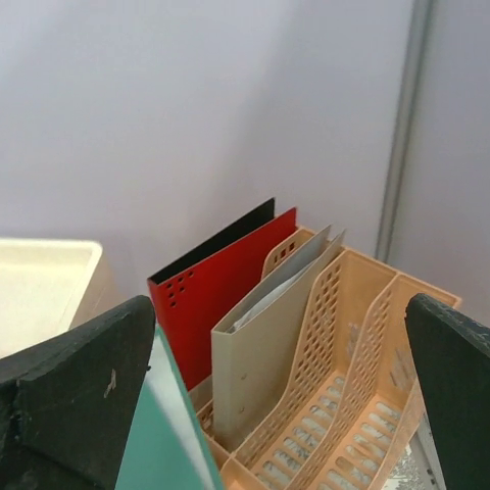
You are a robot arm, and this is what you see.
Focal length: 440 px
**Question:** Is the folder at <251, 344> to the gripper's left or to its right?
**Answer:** Left

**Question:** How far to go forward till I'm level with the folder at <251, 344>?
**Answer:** Around 159 millimeters

